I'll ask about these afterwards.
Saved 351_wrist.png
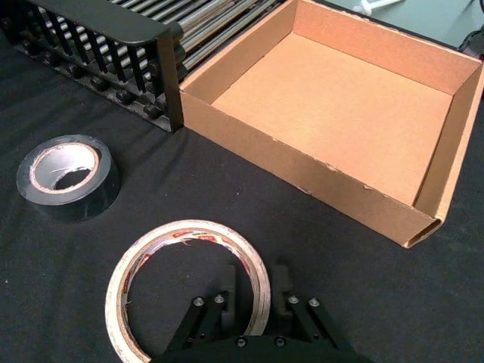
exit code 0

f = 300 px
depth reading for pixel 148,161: 9 in
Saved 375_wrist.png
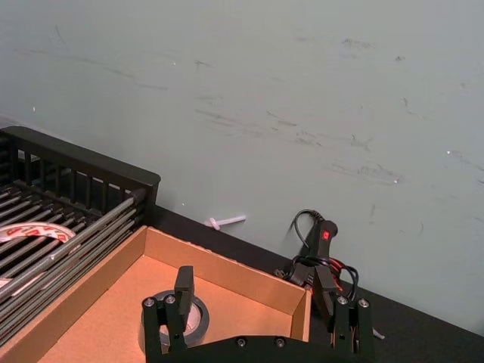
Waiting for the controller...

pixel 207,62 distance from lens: 15 in
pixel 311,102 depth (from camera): 14 in
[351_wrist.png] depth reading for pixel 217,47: 10 in
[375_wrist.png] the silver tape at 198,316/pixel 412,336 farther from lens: Pixel 412,336
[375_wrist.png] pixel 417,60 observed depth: 12 in
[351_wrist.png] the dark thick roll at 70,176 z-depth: 9 in
